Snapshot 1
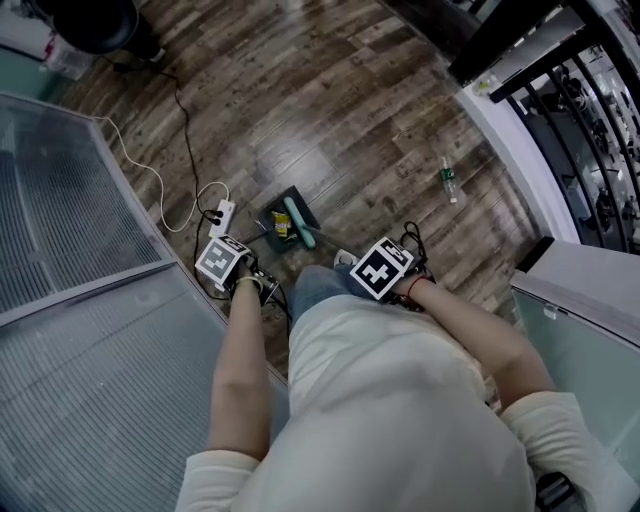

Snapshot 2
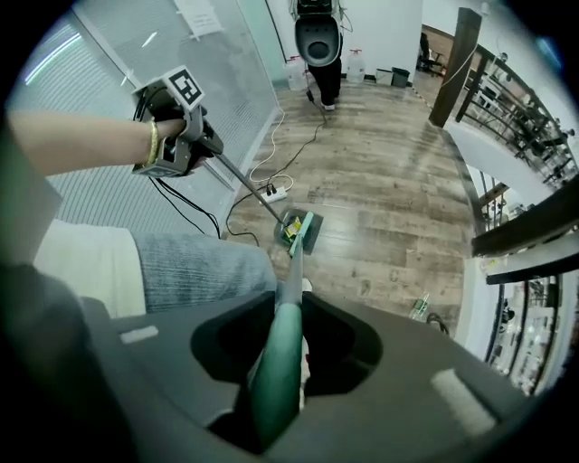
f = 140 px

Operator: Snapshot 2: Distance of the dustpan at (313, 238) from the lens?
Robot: about 31.8 inches
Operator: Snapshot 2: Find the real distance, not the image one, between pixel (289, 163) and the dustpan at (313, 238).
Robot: about 26.0 inches
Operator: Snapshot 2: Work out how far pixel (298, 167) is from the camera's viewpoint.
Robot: about 40.2 inches
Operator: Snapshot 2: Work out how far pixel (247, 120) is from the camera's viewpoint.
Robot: about 40.6 inches
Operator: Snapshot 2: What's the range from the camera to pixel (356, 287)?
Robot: about 25.9 inches
